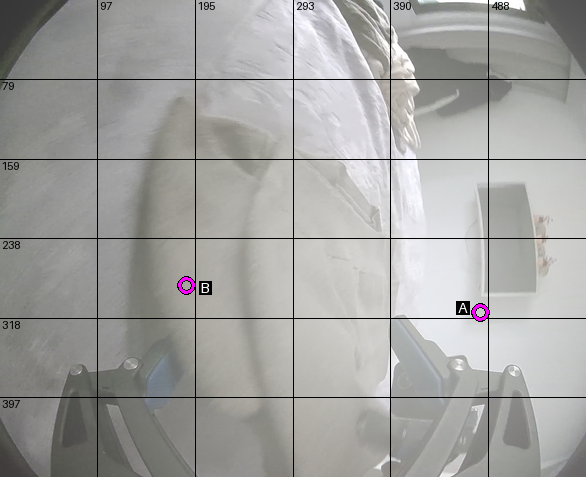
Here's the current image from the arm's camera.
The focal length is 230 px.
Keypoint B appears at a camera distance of 96 mm.
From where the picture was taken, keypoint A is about 952 mm away.
